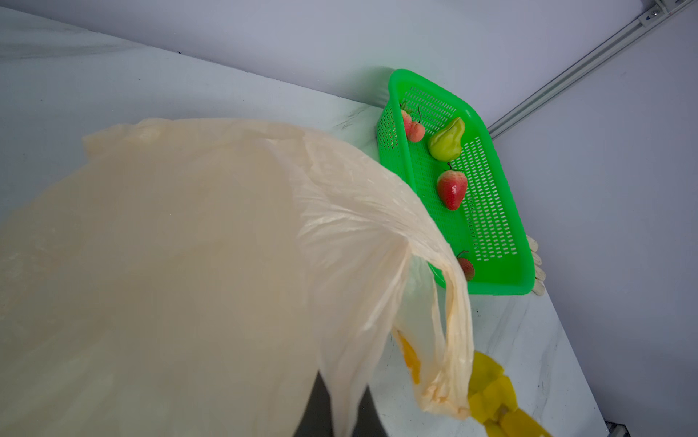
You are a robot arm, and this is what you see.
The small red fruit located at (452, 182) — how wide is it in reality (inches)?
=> 2.2 inches
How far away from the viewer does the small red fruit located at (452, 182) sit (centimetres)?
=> 48.4 centimetres
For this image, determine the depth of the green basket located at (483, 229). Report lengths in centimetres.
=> 49.1 centimetres
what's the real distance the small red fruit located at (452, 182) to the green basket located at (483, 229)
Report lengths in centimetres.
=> 11.0 centimetres
